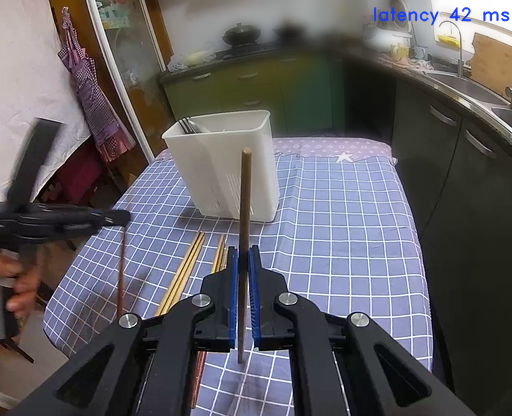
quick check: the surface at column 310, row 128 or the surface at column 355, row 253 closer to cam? surface at column 355, row 253
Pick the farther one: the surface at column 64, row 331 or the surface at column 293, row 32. surface at column 293, row 32
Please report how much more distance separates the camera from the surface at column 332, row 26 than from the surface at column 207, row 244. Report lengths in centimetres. 126.9
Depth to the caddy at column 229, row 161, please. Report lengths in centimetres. 28.5
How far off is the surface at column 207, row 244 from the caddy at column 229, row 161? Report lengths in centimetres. 13.6
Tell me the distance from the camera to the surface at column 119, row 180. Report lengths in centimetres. 148.7
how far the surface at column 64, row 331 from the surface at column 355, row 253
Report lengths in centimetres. 47.4
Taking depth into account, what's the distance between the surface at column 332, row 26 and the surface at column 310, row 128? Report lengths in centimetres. 110.4
